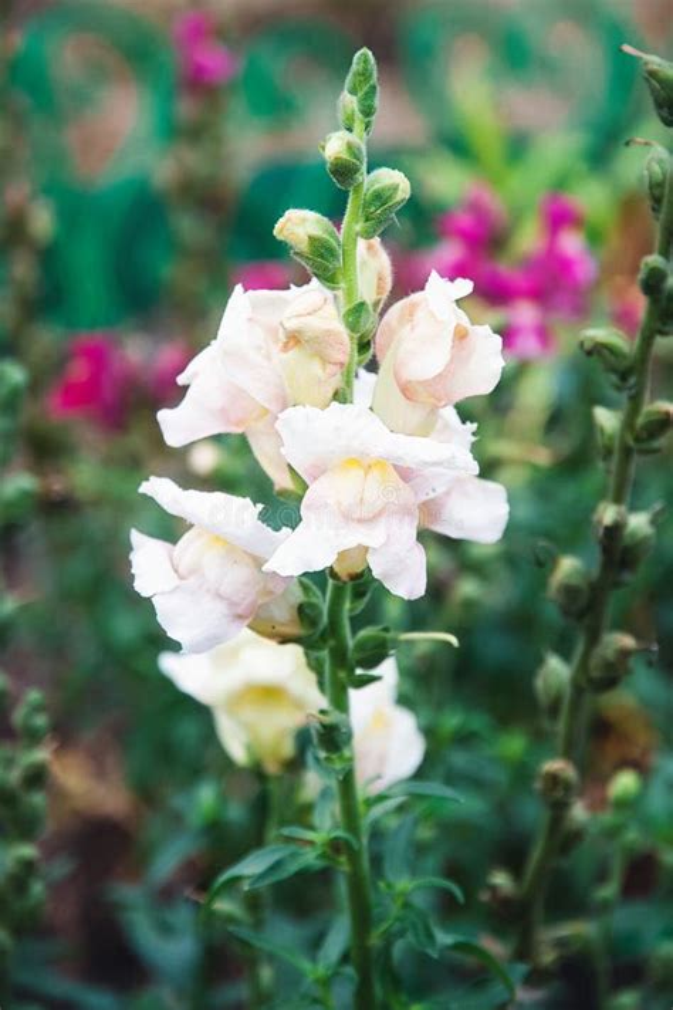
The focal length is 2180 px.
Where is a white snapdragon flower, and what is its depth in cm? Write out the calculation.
Position in the image: (361, 495)
Opposite edges: (335, 404), (392, 591)
Span in the image = √((392 - 335)² + (591 - 404)²) = 195 px
True span ≈ 3.6 cm
Depth = focal length · true span / span in the image = 2180 · 3.6 / 195 = 40.2 cm
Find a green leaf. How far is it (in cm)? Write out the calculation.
Position in the image: (250, 867)
Opposite edges: (206, 895), (296, 845)
Span in the image = √((296 - 206)² + (895 - 845)²) = 103 px
True span ≈ 2.0 cm
Depth = focal length · true span / span in the image = 2180 · 2.0 / 103 = 42.3 cm
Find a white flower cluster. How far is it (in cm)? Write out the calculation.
Position in the image: (340, 503)
Opposite edges: (233, 755), (378, 239)
Span in the image = √((378 - 233)² + (755 - 239)²) = 536 px
True span ≈ 10.1 cm
Depth = focal length · true span / span in the image = 2180 · 10.1 / 536 = 41.1 cm
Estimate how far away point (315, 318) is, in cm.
40.1
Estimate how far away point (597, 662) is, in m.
0.47
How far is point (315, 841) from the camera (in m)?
0.44
